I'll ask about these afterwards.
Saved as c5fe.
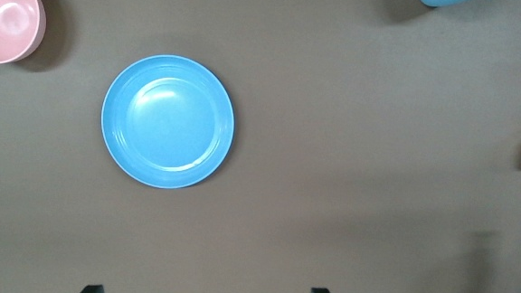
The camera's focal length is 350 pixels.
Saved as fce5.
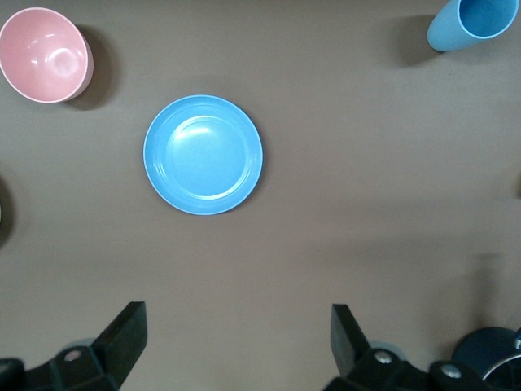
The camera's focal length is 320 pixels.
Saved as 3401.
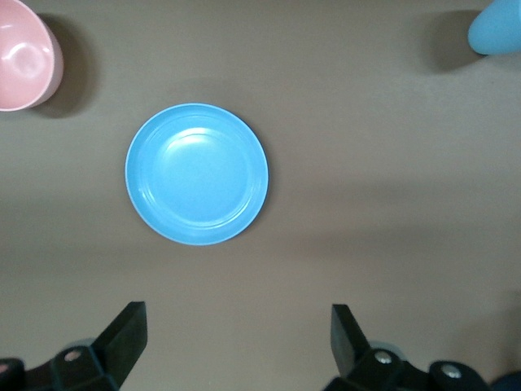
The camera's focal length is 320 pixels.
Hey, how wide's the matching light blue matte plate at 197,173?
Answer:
~20.3 cm
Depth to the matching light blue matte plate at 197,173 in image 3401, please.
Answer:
~45.6 cm
